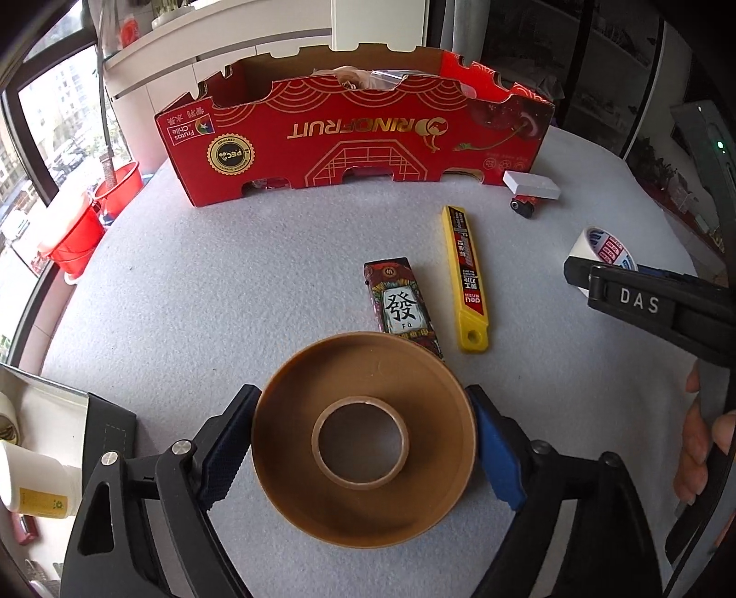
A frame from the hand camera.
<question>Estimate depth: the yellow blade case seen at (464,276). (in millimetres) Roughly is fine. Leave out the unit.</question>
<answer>143</answer>
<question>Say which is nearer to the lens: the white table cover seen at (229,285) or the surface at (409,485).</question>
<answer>surface at (409,485)</answer>
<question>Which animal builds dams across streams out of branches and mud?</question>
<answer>The beaver</answer>
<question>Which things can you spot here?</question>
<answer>Red fruit box, brown ring, yellow cutter, small patterned box, tape roll, gripper jaws, red buckets</answer>
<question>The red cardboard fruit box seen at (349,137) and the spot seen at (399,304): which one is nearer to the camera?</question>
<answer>spot seen at (399,304)</answer>
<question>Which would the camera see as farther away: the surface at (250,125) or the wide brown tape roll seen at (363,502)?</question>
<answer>surface at (250,125)</answer>
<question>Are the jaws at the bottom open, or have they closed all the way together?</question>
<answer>Open, on either side of a brown ring</answer>
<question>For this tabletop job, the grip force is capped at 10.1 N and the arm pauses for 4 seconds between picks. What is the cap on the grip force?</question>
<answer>The grip force is capped at 10.1 N.</answer>
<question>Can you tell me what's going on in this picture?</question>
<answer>Two black gripper jaws sit on either side of a round brown object on a pale tabletop, with a red fruit box and a few small items behind it.</answer>
